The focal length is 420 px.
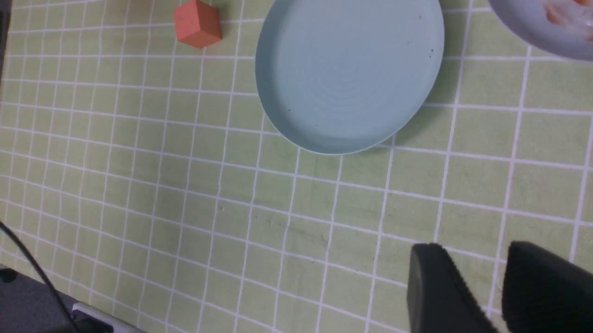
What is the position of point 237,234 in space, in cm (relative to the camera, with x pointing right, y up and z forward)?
(-7.4, -6.7, 46.0)

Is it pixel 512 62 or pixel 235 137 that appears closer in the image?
pixel 512 62

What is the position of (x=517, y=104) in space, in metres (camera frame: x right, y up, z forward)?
(0.165, 0.054, 0.329)

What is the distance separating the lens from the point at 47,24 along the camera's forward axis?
2.189 ft

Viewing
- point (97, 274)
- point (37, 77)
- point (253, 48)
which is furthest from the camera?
point (37, 77)

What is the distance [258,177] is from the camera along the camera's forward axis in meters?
0.450

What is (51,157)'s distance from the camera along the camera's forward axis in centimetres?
64.3

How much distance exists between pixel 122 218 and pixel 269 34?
312mm

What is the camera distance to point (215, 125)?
483mm

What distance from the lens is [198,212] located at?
1.607 feet

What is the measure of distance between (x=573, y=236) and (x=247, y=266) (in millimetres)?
300

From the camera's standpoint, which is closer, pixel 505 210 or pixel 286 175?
pixel 505 210

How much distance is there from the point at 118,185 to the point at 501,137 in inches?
18.37

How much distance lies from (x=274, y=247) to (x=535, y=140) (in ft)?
0.845

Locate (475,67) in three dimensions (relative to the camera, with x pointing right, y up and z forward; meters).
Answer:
(0.139, 0.087, 0.346)

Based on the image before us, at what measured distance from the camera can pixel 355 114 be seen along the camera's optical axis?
1.293ft

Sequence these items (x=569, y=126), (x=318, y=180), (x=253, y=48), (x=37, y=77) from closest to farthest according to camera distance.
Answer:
(x=569, y=126) < (x=318, y=180) < (x=253, y=48) < (x=37, y=77)

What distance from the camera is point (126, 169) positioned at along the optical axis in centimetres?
55.5

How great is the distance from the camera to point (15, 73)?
2.332 ft

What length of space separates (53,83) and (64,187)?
0.540ft

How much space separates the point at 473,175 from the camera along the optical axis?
0.343 metres

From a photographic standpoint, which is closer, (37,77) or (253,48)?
(253,48)

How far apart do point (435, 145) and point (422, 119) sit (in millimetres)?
26
